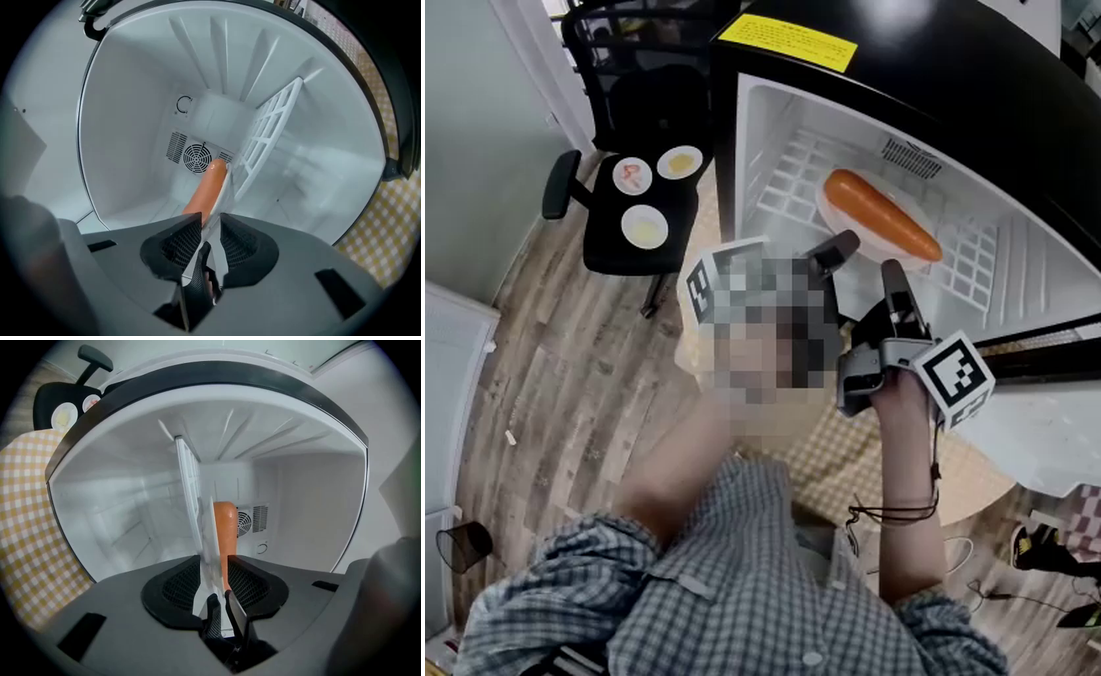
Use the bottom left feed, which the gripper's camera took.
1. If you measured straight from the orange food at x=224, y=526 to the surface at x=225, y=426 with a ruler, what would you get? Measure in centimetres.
10 centimetres
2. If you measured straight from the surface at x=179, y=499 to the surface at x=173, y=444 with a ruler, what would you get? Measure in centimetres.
18 centimetres
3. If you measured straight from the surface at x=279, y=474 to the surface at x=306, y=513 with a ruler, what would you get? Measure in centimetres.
12 centimetres
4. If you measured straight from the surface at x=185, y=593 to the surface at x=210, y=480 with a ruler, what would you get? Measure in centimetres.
22 centimetres
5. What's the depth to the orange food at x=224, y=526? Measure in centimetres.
12 centimetres
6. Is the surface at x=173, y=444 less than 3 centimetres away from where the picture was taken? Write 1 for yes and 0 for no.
0
